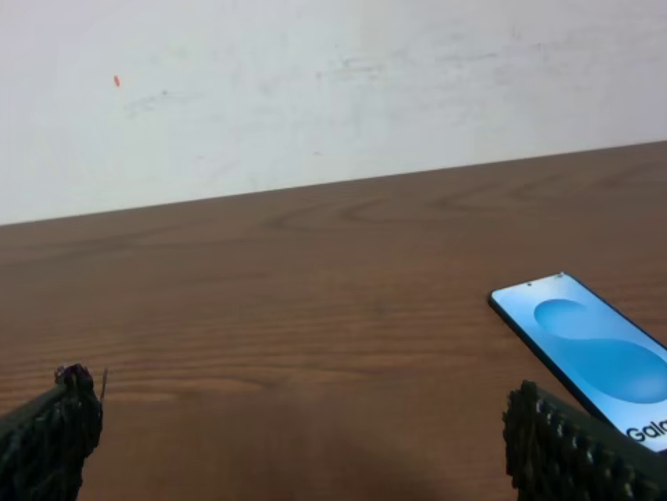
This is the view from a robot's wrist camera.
> At what distance from the camera does the surface at (416, 344) appear? A rough figure will do. Tell me briefly.
Roughly 14 inches.
> Find the depth of the surface at (328, 149). A rough figure will do. Answer in a sentence.
That's 23 inches.
> Depth of the surface at (320, 295) from the viewer? A rough figure will do. Tell me briefly.
16 inches.
> Relative to the camera, is the surface at (491, 301) nearer than the surface at (434, 48)?
Yes.
> Could you tell me how far apart the surface at (446, 230) and the surface at (328, 149) really are? A rough figure will do. Tell me briefly.
Close to 8 inches.
